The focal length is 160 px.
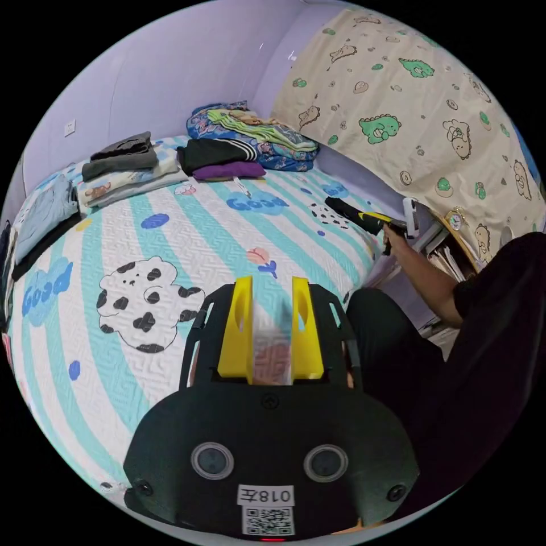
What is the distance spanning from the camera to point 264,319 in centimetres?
37.8

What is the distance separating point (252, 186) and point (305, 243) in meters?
0.481

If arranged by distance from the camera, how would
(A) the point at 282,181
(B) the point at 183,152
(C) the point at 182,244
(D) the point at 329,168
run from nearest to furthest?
(C) the point at 182,244, (B) the point at 183,152, (A) the point at 282,181, (D) the point at 329,168

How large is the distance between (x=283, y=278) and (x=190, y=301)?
0.876 ft

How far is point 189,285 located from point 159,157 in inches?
24.49

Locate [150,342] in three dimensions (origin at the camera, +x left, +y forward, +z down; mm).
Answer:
(250, 246, 128)

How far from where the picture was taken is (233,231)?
1.728ft

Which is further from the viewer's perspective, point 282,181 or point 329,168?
point 329,168

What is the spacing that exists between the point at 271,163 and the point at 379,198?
3.394ft

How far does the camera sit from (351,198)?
1262 mm

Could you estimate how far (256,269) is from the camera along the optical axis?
45.8 cm

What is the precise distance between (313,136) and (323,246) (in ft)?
4.314

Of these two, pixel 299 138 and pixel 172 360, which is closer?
pixel 172 360

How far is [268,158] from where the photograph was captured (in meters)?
0.998

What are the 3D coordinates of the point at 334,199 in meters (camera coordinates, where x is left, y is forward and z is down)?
(-0.424, 1.020, -0.566)

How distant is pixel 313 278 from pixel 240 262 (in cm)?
24.3

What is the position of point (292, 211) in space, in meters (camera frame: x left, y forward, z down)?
(-0.086, 0.770, -0.339)

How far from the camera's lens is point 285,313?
0.408 meters

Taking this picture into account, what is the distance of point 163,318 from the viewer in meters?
0.285

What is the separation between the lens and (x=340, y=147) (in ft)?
3.348

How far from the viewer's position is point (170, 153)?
0.493 meters

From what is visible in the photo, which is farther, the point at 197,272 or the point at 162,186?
the point at 162,186

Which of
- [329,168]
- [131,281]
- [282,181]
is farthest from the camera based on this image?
[329,168]
